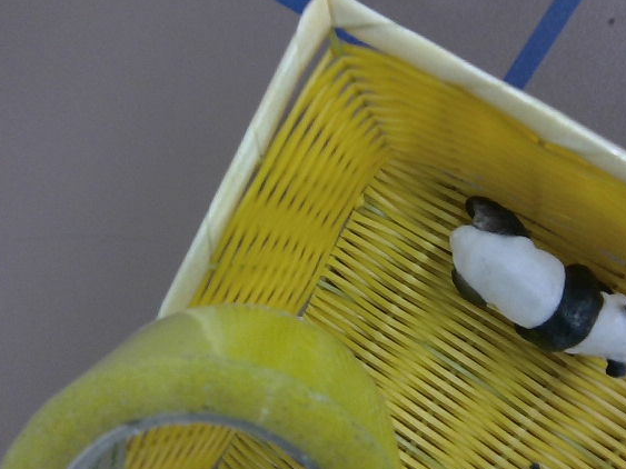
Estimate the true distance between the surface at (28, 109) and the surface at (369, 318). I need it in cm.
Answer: 21.8 centimeters
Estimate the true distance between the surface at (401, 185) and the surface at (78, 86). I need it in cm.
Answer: 18.2 centimeters
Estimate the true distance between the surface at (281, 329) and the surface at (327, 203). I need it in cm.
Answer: 11.4 centimeters
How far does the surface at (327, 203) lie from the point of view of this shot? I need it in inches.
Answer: 9.0 inches
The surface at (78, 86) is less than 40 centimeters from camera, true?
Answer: yes
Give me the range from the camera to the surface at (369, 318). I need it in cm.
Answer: 24.0 centimeters
